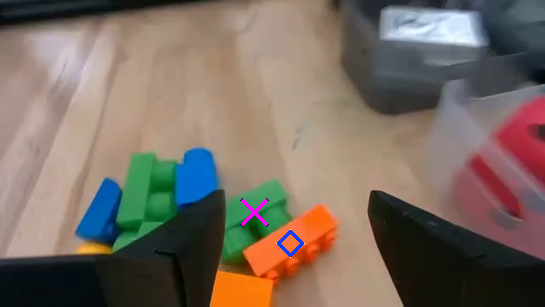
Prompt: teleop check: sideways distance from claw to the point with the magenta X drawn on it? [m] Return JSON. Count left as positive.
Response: {"left_m": 0.024}

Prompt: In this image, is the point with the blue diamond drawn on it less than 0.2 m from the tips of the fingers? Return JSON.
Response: {"result": true}

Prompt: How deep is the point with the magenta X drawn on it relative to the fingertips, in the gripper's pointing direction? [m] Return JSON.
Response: {"result_m": 0.071}

